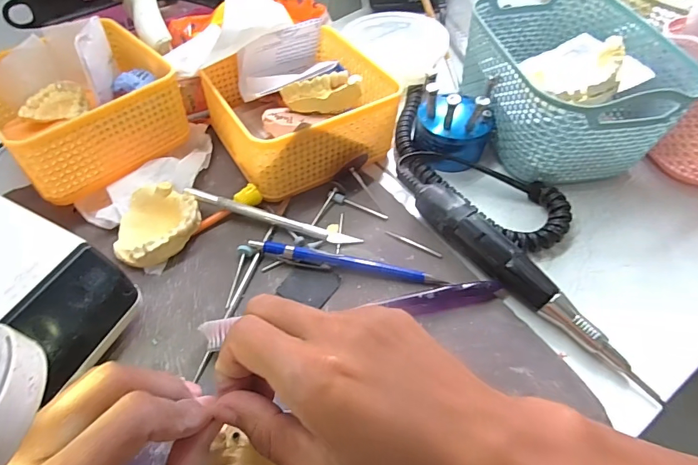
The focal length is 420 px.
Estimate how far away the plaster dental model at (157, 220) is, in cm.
31.0
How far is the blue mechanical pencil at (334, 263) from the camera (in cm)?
29.3
